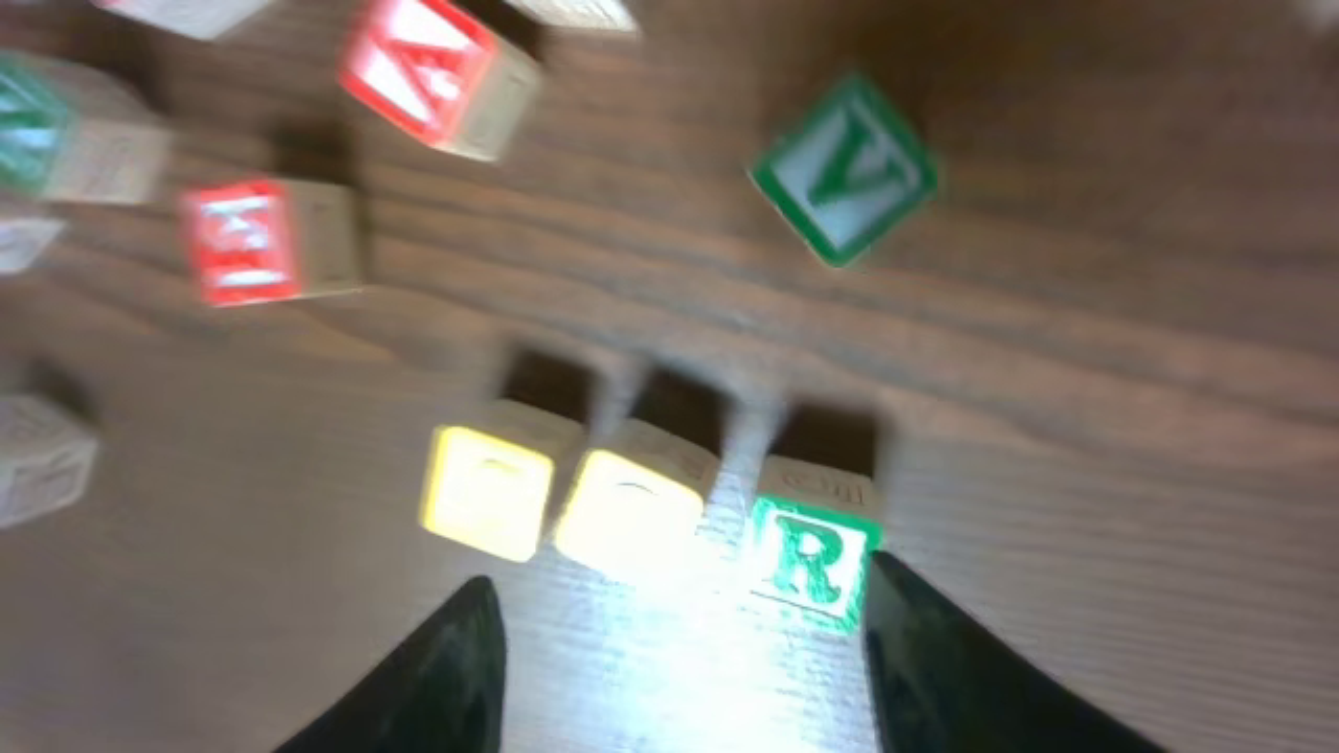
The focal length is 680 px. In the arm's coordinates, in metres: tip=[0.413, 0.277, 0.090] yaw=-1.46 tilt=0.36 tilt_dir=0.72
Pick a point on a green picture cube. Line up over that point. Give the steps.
Green picture cube: pixel (816, 532)
Spot straight below the gripper: (738, 454)
Error right in the image ≈ 0.021 m
Error up in the image ≈ -0.010 m
Image right, in the arm's axes = (cos(yaw), sin(yaw)) = (cos(-1.46), sin(-1.46)) = (0.111, -0.994)
Image up, in the arm's axes = (-sin(yaw), cos(yaw)) = (0.994, 0.111)
Move = error right · image right + error up · image up = 0.021 · (0.111, -0.994) + (-0.010) · (0.994, 0.111) = (-0.008, -0.022) m
Goal = tip + move = (0.413, 0.277) + (-0.008, -0.022) = (0.405, 0.255) m
Distance to move = √((-0.008)² + (-0.022)²) = 0.023 m
Lined up to begin with (within 0.02 m)? 0.023 ≥ 0.02, so no
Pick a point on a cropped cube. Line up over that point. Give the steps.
Cropped cube: pixel (273, 229)
Spot straight below the gripper: (738, 454)
Error right in the image ≈ -0.115 m
Error up in the image ≈ 0.060 m
Image right, in the arm's axes = (cos(yaw), sin(yaw)) = (cos(-1.46), sin(-1.46)) = (0.111, -0.994)
Image up, in the arm's axes = (-sin(yaw), cos(yaw)) = (0.994, 0.111)
Move = error right · image right + error up · image up = -0.115 · (0.111, -0.994) + 0.060 · (0.994, 0.111) = (0.047, 0.121) m
Goal = tip + move = (0.413, 0.277) + (0.047, 0.121) = (0.460, 0.398) m
Distance to move = √(0.047² + 0.121²) = 0.130 m
Lined up to begin with (within 0.02 m)? 0.130 ≥ 0.02, so no
